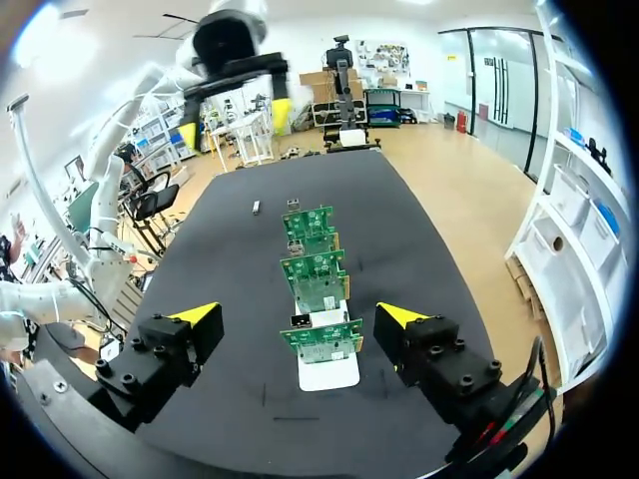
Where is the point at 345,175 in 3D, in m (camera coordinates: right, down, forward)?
(0.117, -0.179, 0.619)

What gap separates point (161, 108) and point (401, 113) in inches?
194.30

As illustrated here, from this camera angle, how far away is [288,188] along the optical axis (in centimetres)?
61.6

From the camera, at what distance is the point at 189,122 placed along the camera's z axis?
189 millimetres

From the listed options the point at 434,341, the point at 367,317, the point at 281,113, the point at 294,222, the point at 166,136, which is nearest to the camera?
the point at 434,341

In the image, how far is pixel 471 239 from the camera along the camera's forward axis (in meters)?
1.198

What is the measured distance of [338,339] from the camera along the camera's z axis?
17.2cm

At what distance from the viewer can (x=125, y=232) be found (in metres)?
2.128

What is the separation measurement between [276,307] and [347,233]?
0.211 meters

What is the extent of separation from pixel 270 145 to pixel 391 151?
1.584m

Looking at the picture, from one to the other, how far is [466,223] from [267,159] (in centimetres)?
236.0

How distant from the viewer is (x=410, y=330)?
0.069 meters

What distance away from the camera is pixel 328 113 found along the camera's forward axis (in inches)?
118.99

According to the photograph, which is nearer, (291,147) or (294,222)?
(294,222)

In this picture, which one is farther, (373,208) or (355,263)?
(373,208)

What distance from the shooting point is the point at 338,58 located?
5.511 feet

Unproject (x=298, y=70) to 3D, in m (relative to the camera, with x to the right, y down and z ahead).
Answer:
(-0.160, -2.811, 2.821)

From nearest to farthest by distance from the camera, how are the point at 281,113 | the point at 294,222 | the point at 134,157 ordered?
the point at 281,113 → the point at 294,222 → the point at 134,157

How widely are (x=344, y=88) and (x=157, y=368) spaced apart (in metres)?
2.503

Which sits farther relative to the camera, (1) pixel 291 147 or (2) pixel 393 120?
(2) pixel 393 120

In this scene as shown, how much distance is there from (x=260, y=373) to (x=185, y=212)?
7.997 ft

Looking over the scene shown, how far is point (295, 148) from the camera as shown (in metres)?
2.672

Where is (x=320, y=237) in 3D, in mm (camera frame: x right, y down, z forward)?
(18, 4, 287)
